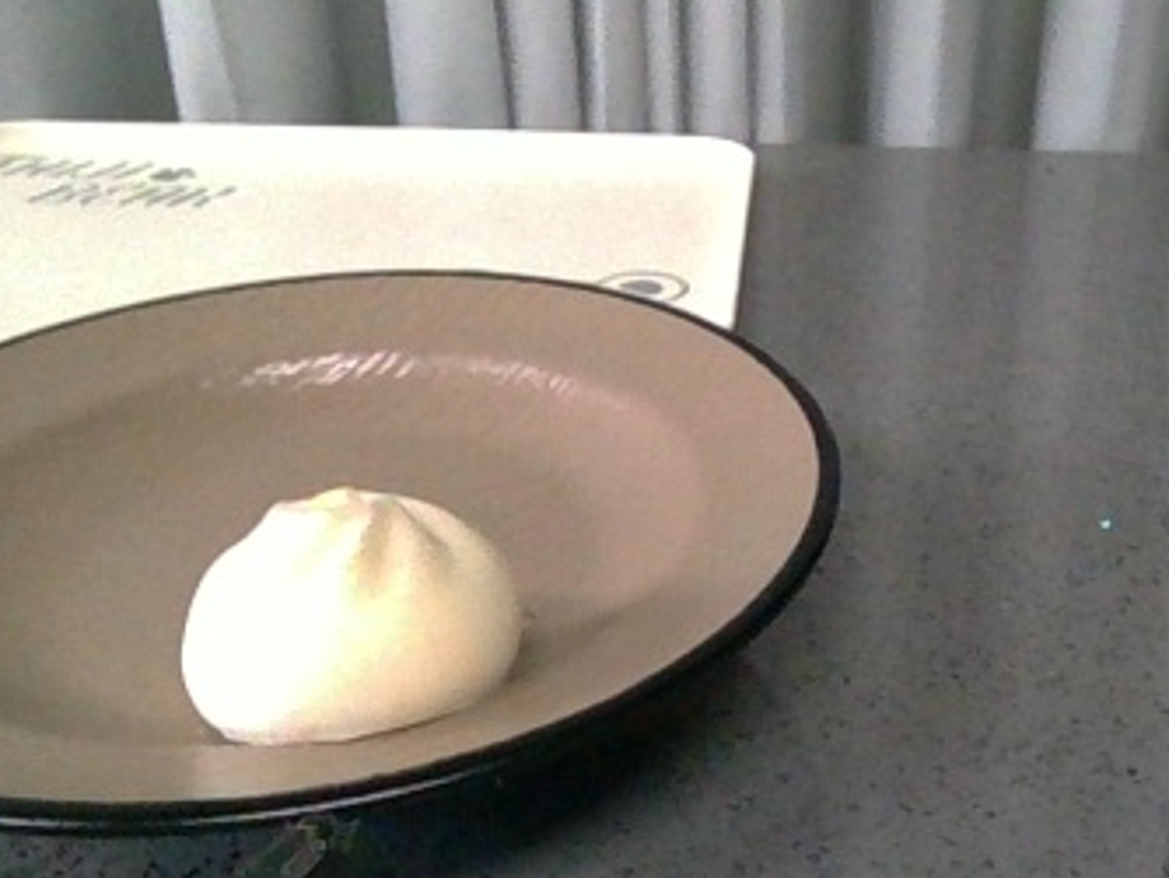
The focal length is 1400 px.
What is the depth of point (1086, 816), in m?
0.276
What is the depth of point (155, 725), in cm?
27.1
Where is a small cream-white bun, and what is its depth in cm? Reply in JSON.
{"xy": [362, 617], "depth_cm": 22.6}
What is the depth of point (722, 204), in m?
0.616
